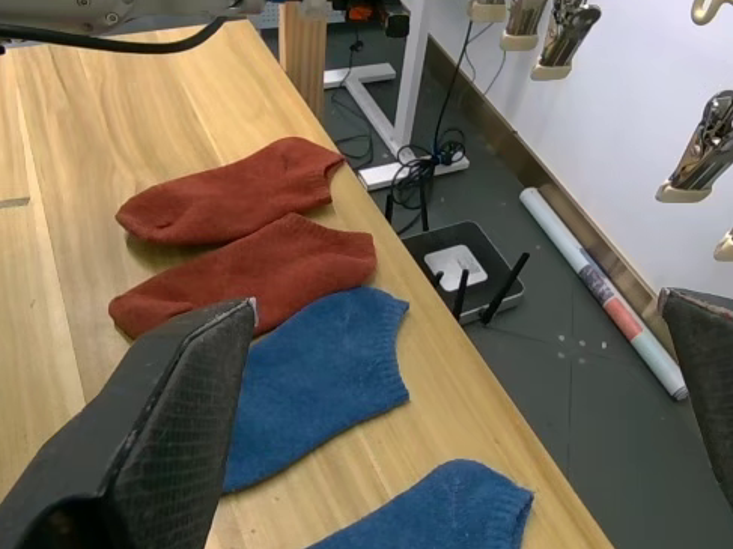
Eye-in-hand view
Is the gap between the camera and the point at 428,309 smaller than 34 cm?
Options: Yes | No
No
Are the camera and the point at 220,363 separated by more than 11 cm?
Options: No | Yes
No
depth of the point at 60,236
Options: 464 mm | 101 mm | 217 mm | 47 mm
464 mm
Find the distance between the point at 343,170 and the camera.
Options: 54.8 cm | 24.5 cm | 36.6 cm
54.8 cm
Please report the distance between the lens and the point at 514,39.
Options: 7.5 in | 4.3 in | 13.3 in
13.3 in
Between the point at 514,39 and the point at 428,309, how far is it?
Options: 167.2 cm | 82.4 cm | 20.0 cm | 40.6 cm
20.0 cm
